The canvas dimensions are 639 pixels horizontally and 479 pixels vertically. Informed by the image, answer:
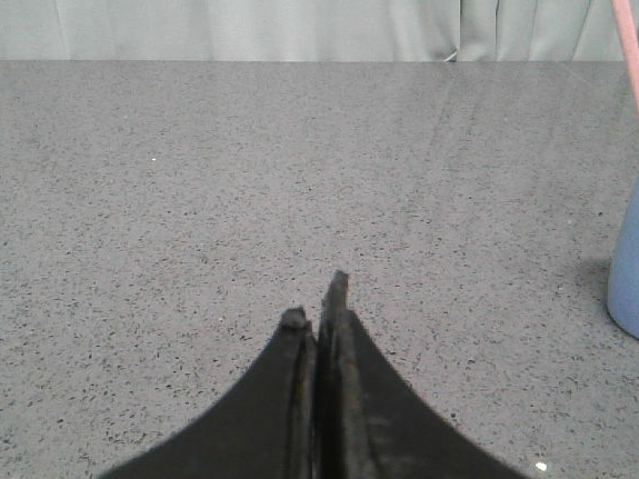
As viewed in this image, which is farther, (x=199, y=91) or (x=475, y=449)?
(x=199, y=91)

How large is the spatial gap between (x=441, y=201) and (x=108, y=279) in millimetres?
272

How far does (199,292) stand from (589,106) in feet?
1.743

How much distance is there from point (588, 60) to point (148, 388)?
0.771 m

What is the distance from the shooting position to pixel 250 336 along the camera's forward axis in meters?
0.336

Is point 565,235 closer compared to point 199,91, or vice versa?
point 565,235

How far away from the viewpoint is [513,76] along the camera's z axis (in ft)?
2.384

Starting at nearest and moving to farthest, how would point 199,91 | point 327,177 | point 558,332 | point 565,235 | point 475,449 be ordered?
point 475,449 < point 558,332 < point 565,235 < point 327,177 < point 199,91

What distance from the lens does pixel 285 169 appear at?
0.504 m

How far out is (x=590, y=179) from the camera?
508 millimetres

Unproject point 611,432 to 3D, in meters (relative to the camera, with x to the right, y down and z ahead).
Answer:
(0.153, 0.101, 0.290)

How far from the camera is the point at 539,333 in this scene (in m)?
0.345

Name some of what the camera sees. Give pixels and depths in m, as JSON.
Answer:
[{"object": "chopstick", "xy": [636, 76], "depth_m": 0.275}]

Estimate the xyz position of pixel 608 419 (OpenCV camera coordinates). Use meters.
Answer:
(0.155, 0.097, 0.297)

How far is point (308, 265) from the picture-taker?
393mm

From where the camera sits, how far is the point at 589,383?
0.315 m

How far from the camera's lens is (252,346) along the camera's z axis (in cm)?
33.0

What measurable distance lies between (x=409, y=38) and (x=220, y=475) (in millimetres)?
768
